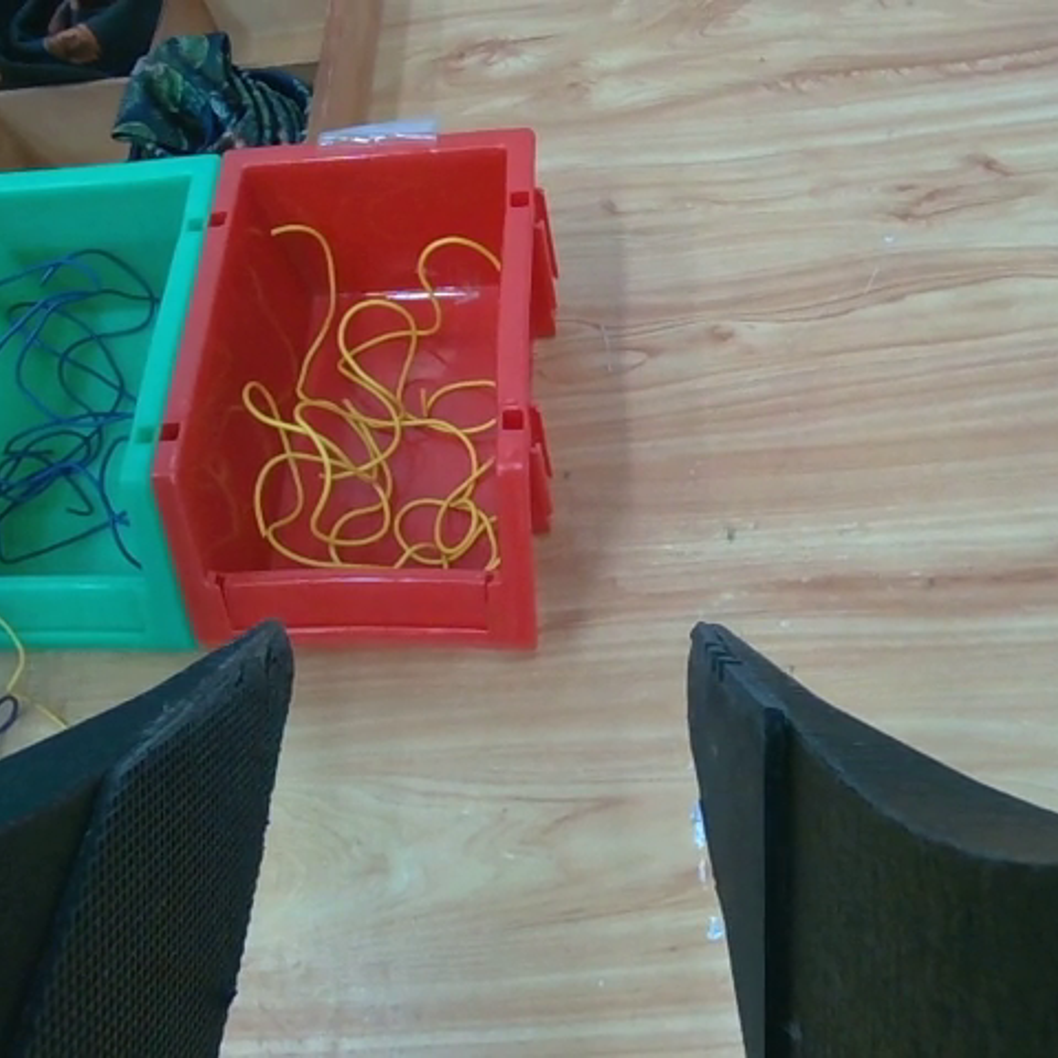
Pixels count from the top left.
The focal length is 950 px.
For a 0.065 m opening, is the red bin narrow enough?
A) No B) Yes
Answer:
A) No
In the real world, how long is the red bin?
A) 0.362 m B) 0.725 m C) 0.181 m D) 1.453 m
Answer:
C) 0.181 m
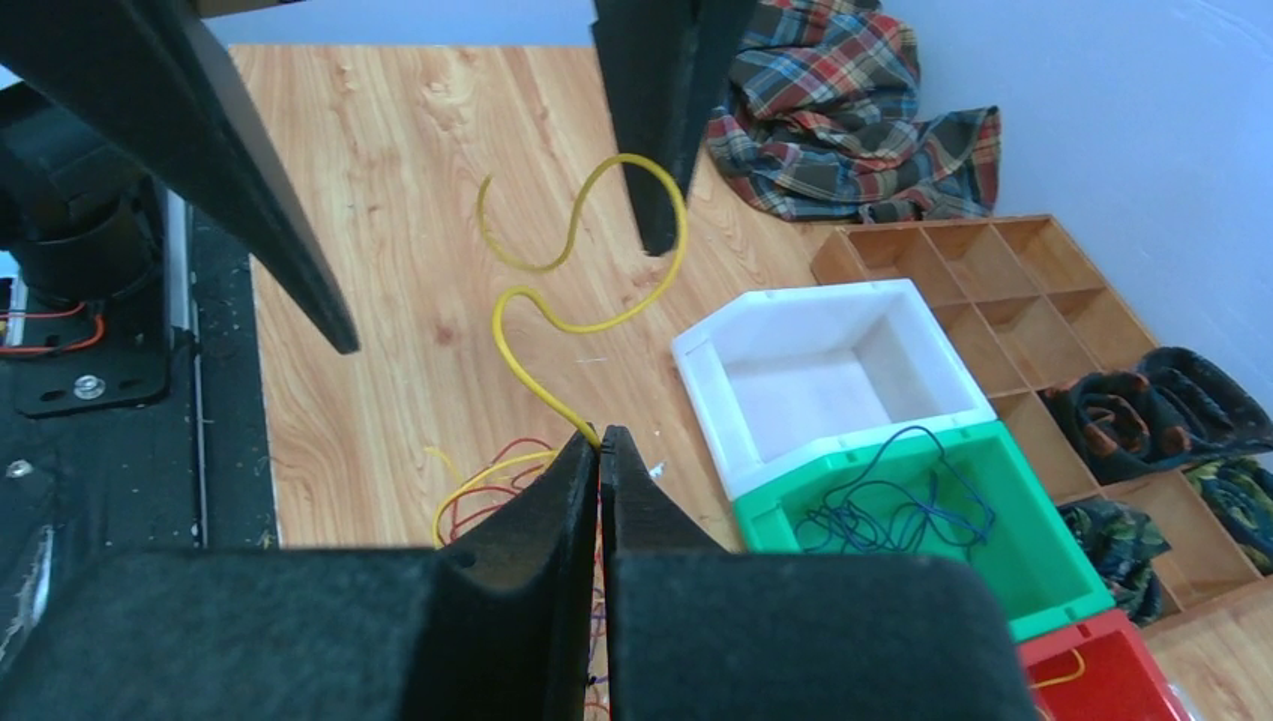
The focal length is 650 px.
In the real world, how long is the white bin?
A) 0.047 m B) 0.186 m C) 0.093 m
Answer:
B) 0.186 m
